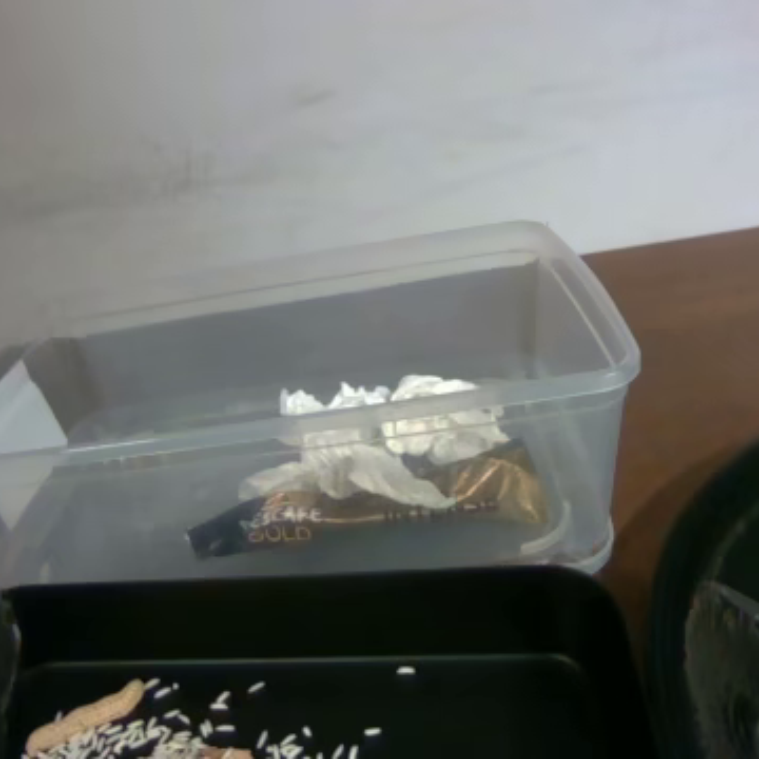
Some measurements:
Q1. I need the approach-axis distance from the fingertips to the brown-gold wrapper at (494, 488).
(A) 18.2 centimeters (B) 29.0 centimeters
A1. A

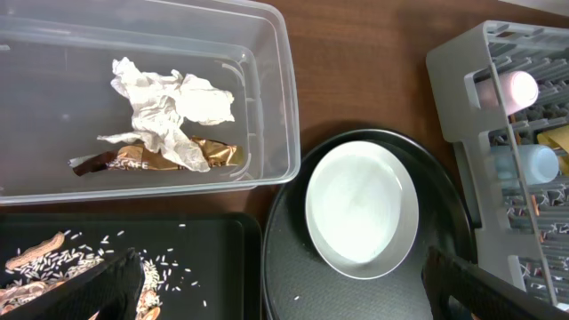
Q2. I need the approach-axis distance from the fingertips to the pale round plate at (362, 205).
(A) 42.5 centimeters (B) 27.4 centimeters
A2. B

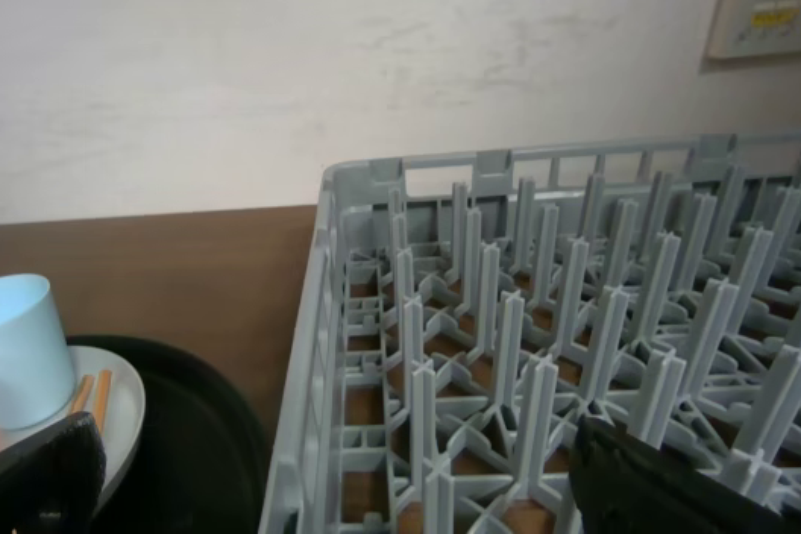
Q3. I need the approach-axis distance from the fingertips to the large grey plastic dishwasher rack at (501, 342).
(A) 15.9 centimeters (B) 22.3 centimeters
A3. A

